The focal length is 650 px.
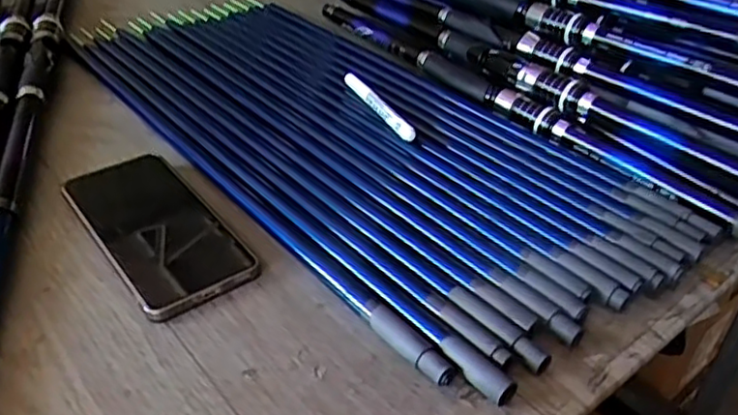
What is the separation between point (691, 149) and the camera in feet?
1.601

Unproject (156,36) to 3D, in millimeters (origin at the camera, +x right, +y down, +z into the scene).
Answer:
(-235, -189, 723)

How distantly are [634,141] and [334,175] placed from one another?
244 mm

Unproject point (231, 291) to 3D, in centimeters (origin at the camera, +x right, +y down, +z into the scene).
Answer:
(-8.6, 5.2, 40.7)

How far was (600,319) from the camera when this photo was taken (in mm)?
399

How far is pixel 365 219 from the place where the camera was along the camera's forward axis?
454mm

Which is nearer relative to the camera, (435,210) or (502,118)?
(435,210)

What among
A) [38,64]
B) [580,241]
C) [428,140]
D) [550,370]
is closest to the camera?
[550,370]

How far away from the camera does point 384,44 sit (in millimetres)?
708

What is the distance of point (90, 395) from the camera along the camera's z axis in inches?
13.55

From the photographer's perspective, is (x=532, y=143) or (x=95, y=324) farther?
(x=532, y=143)

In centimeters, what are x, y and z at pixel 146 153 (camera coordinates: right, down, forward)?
(-17.9, -4.4, 52.7)

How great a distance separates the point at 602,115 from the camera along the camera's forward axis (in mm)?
547

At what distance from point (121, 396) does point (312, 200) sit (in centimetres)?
18.6

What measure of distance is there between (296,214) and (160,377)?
0.148 metres

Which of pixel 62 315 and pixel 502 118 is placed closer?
pixel 62 315

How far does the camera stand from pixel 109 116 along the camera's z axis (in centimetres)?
57.6

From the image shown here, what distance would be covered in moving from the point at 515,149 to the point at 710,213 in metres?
0.155

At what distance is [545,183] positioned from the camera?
50.8 centimetres

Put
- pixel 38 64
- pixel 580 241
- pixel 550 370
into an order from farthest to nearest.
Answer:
1. pixel 38 64
2. pixel 580 241
3. pixel 550 370

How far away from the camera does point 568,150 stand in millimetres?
543

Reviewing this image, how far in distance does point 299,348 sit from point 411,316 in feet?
0.221

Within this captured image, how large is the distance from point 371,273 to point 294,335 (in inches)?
2.46
